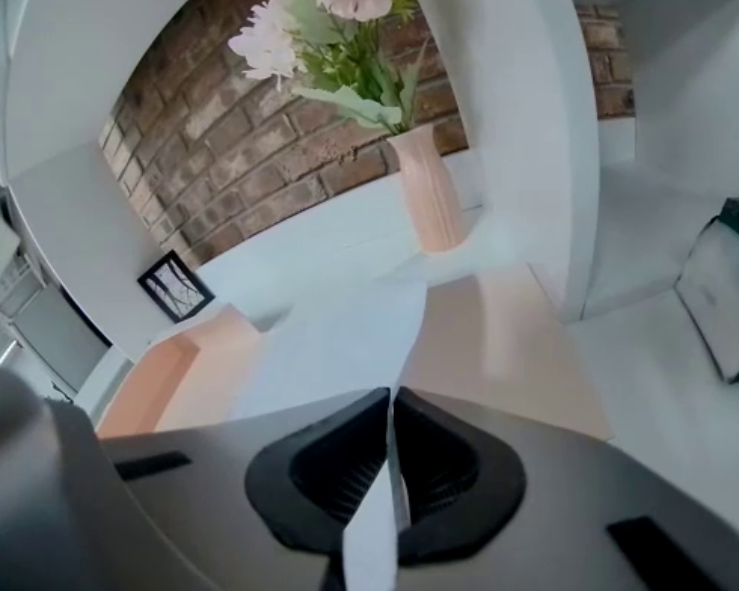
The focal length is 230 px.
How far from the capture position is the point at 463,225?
23.7 centimetres

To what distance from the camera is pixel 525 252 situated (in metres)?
0.160

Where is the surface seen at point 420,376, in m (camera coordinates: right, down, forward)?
(0.033, 0.055, 0.147)

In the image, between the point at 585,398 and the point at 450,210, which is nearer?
the point at 585,398

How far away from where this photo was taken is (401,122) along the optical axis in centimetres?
16.9

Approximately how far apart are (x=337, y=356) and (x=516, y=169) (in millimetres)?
200

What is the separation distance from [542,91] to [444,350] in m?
0.161

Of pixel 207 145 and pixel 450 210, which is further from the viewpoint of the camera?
pixel 207 145

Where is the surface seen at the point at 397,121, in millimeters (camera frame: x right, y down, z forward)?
(21, -148, 161)

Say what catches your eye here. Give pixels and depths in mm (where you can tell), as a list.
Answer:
- paper (320, 339): 220 mm
- folder (154, 370)

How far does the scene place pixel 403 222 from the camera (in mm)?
323

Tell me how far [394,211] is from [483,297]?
203mm

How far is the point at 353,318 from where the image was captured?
0.218m

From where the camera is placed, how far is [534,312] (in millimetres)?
137

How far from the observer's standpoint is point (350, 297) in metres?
0.253

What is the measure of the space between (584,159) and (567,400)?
11.9 centimetres

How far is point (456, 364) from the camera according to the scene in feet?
0.463

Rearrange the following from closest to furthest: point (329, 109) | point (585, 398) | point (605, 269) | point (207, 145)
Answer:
point (585, 398), point (605, 269), point (329, 109), point (207, 145)
